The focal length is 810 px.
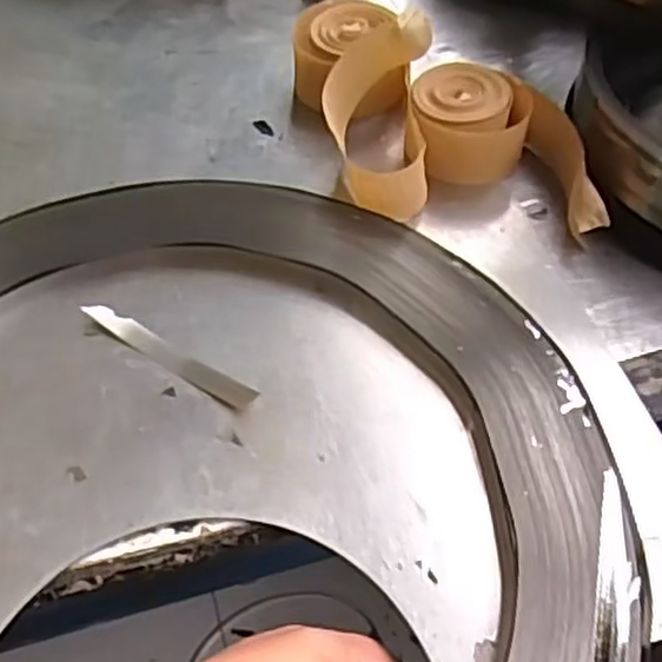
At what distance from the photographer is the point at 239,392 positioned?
1.027 ft

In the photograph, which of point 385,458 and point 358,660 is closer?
point 358,660

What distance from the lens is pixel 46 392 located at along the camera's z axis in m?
0.314

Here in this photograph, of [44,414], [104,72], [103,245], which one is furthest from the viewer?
[104,72]

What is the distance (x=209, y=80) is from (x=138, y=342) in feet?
0.572

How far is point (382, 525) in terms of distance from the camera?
28.1cm

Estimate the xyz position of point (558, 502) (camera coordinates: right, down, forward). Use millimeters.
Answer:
(77, 58, 277)

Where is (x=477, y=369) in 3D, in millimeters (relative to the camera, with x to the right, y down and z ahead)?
(55, 14, 307)

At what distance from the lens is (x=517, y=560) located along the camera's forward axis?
26.5 cm

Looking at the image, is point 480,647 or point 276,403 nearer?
point 480,647

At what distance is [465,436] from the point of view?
0.981 feet

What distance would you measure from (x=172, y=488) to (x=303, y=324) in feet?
0.275

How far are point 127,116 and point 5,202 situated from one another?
7.9 centimetres

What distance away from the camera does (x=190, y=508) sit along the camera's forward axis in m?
0.290

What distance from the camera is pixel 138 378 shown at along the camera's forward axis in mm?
317

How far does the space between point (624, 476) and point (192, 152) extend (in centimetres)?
24.5

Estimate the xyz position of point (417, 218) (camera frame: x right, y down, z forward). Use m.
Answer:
(0.039, -0.050, 0.364)

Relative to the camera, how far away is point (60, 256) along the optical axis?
0.347 metres

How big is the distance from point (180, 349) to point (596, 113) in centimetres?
20.6

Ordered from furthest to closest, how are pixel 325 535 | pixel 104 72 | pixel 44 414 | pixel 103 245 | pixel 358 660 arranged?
pixel 104 72
pixel 103 245
pixel 44 414
pixel 325 535
pixel 358 660

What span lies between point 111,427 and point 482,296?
0.153 metres

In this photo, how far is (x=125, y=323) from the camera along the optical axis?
0.329 meters

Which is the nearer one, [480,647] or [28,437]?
[480,647]
